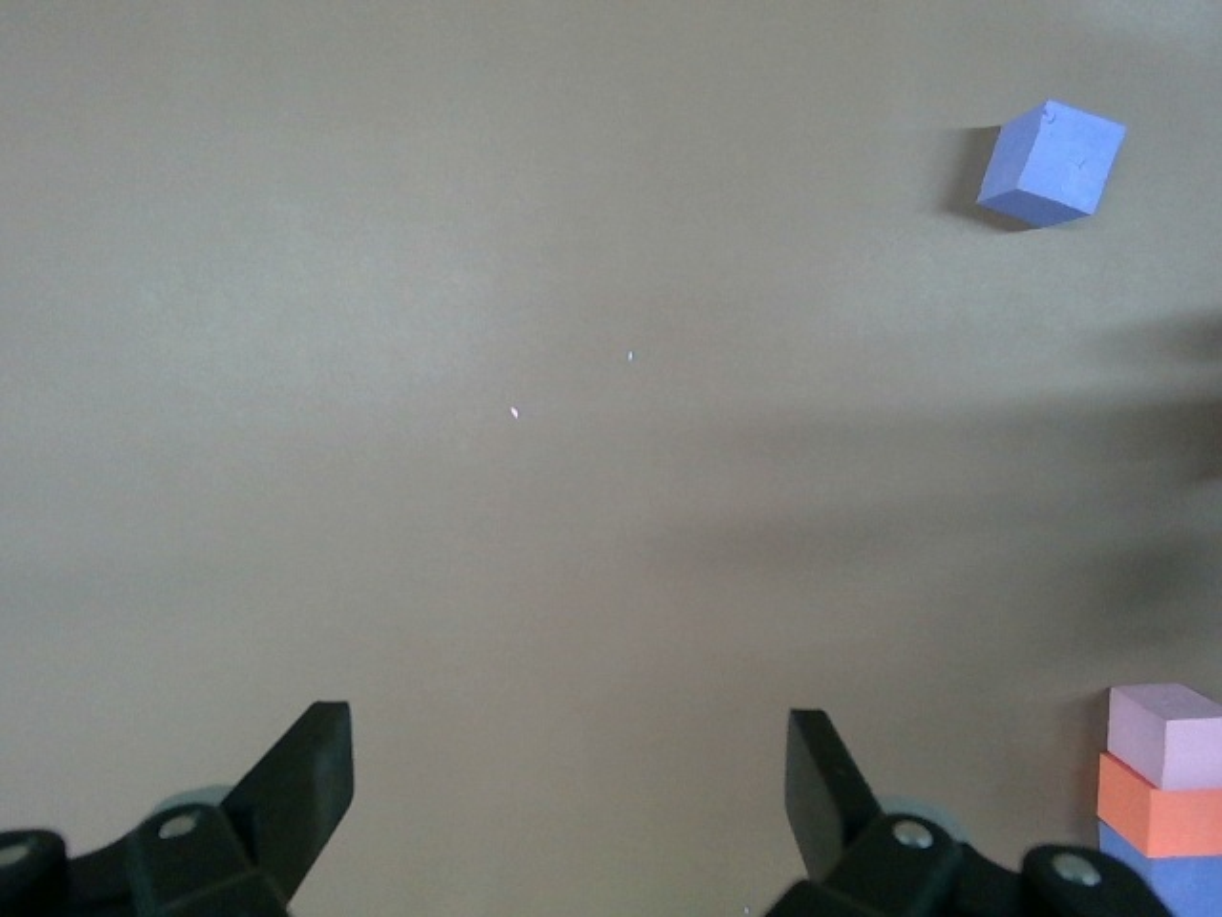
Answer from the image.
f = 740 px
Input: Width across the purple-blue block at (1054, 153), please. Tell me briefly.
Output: The purple-blue block at (1054, 153) has a width of 3.2 inches.
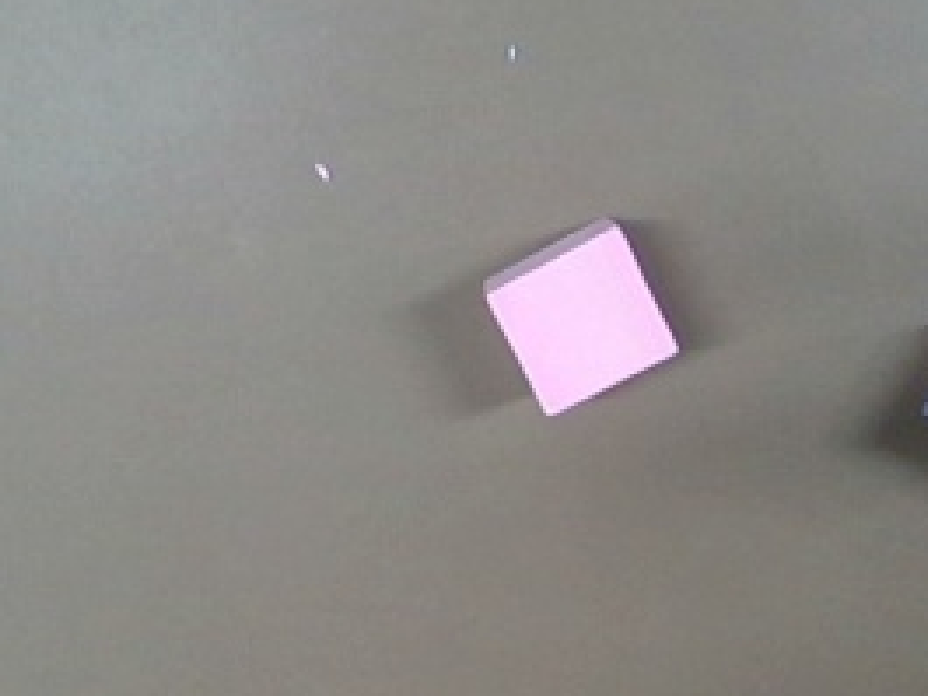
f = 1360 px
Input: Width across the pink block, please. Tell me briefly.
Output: The pink block has a width of 2.4 inches.
